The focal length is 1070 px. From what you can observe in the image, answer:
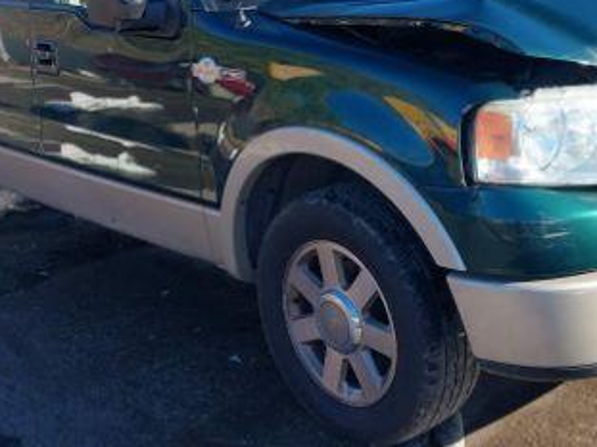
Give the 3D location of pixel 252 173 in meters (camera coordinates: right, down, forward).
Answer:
(-0.15, -0.17, 3.58)

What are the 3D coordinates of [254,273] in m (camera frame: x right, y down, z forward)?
(-0.15, 0.17, 3.84)

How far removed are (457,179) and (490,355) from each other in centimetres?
51

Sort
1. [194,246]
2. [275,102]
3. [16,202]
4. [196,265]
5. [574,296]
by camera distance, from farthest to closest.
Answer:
[16,202], [196,265], [194,246], [275,102], [574,296]

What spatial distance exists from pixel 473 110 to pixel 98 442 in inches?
71.1

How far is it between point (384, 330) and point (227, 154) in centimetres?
85

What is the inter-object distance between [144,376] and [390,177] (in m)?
1.65

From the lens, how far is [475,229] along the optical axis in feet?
9.35

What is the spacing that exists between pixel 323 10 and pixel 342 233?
702mm

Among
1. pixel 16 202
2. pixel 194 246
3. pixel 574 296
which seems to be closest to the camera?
pixel 574 296

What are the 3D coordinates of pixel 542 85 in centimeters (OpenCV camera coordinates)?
(67, -38, 290)

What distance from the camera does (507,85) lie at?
2.88m

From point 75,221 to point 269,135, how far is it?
10.6ft

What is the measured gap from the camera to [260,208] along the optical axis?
374cm

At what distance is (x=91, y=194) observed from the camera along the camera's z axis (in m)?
4.47

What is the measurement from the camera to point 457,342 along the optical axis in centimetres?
313

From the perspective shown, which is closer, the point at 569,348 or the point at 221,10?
the point at 569,348

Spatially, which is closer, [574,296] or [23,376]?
[574,296]

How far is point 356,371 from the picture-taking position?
11.1ft

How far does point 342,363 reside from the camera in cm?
345

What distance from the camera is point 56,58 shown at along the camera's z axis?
4.43 meters

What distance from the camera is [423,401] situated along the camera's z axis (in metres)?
3.18

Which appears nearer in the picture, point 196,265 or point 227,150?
point 227,150
